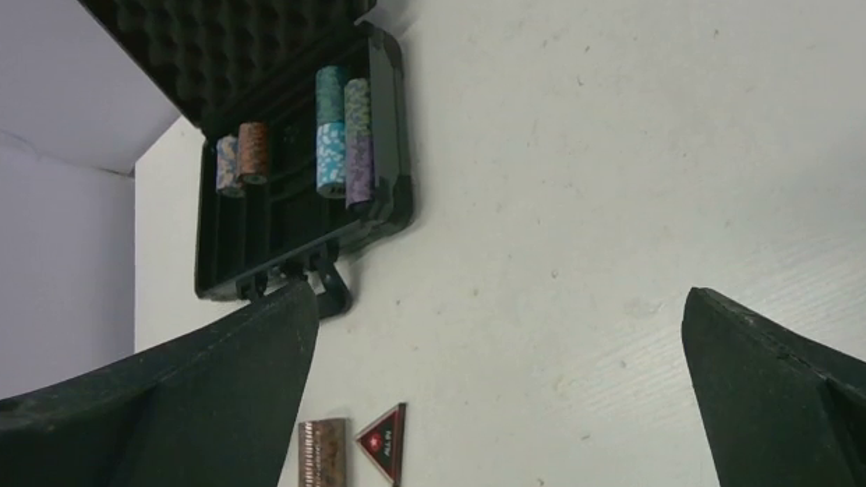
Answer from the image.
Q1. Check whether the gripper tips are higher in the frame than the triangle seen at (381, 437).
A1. Yes.

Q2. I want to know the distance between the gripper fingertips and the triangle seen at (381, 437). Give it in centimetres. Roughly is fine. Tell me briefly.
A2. The gap is 43 cm.

